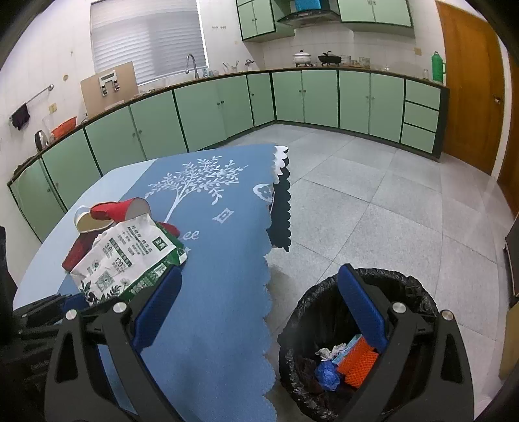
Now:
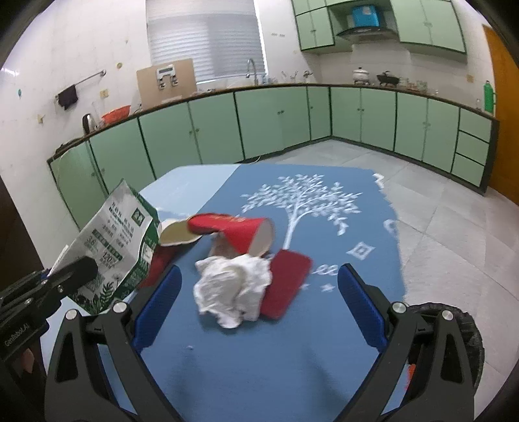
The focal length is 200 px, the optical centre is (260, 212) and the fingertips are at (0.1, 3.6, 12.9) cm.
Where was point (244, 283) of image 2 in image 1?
[104, 250]
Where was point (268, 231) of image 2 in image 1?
[141, 208]
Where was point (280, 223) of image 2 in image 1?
[167, 203]
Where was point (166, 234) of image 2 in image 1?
[81, 224]
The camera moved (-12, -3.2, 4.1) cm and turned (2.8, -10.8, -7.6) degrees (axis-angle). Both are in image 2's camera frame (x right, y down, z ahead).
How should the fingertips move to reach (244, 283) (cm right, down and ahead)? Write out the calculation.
In image 1: (104, 250)
Lens distortion: too large to triangulate
Depth by eye ≈ 15.9 cm
Right of the camera ≈ -1.4 cm
Down from the camera ≈ 5.9 cm
From the fingertips = (right, down, depth) - fingertips = (-1.4, 5.9, 15.9) - (0.1, 3.6, 12.9) = (-1.5, 2.3, 3.0) cm
Is that point where the fingertips would close? no
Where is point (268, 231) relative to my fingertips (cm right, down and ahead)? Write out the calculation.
In image 1: (141, 208)
Lens distortion: too large to triangulate
Depth by eye ≈ 22.1 cm
Right of the camera = (x - centre x) * depth / focal length = (268 - 260) * 22.1 / 200 = 0.9 cm
Down from the camera = (y - centre y) * depth / focal length = (231 - 212) * 22.1 / 200 = 2.1 cm
From the fingertips = (right, down, depth) - fingertips = (0.9, 2.1, 22.1) - (0.1, 3.6, 12.9) = (0.8, -1.5, 9.2) cm
Is that point where the fingertips would close? no
